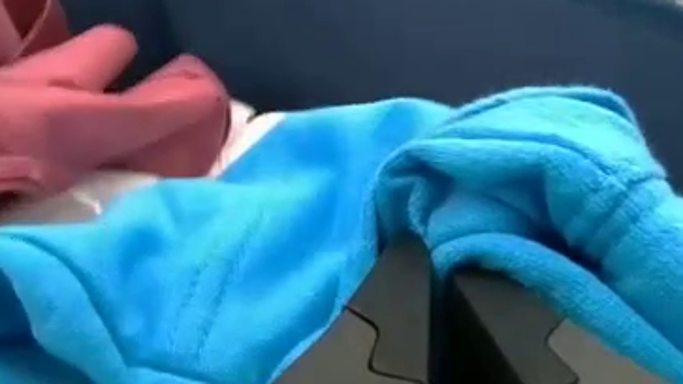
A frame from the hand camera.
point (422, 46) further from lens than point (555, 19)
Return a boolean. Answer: True
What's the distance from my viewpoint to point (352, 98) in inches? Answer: It's about 10.7 inches away.
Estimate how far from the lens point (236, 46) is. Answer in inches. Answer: Somewhere near 11.8 inches.
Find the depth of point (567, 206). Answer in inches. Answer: It's roughly 3.4 inches from the lens.
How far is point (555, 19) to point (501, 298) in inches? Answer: They're about 6.3 inches apart.
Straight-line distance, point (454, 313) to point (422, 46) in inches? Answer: They're about 6.9 inches apart.
